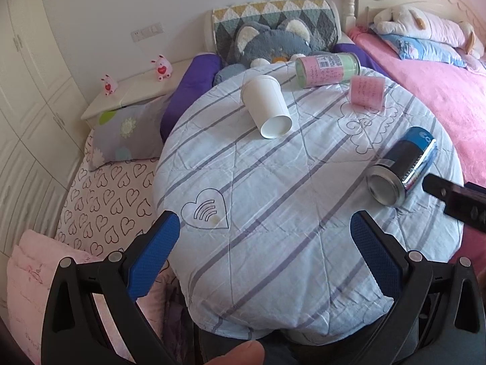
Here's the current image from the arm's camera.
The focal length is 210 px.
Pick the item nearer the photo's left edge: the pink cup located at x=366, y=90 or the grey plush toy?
The grey plush toy.
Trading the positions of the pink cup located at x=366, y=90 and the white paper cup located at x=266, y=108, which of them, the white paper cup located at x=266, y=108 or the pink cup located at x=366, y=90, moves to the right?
The white paper cup.
